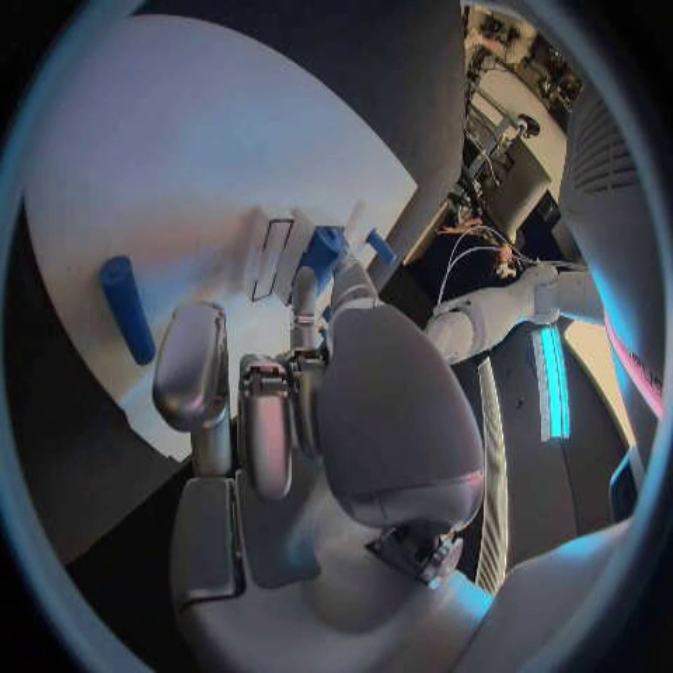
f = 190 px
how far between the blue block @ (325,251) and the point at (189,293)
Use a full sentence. The blue block @ (325,251) and the point at (189,293) are 0.092 m apart.
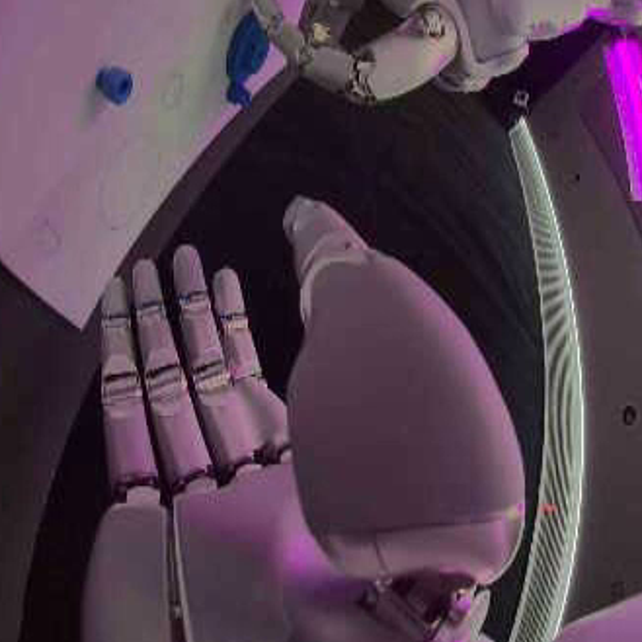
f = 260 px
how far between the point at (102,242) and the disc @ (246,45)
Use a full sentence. The point at (102,242) and the disc @ (246,45) are 0.182 m apart.
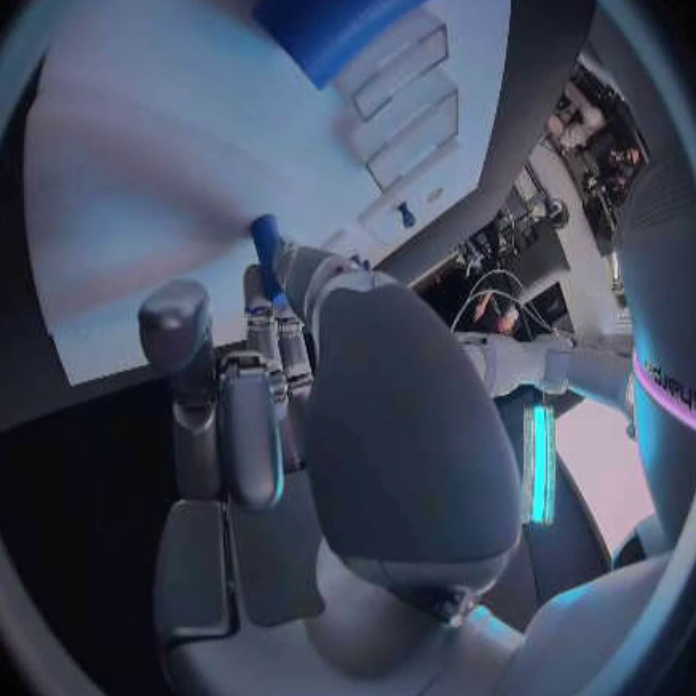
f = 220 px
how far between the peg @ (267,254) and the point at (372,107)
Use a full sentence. The peg @ (267,254) and the point at (372,107) are 0.085 m apart.
